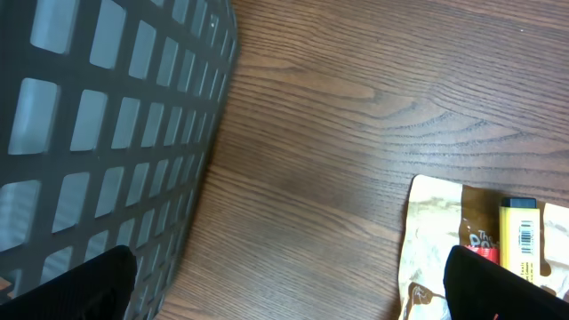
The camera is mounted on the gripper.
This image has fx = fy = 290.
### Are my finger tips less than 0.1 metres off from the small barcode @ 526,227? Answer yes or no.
No

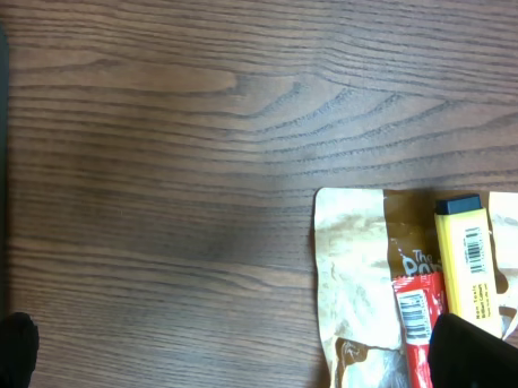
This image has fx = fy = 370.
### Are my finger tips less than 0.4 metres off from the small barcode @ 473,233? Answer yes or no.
Yes

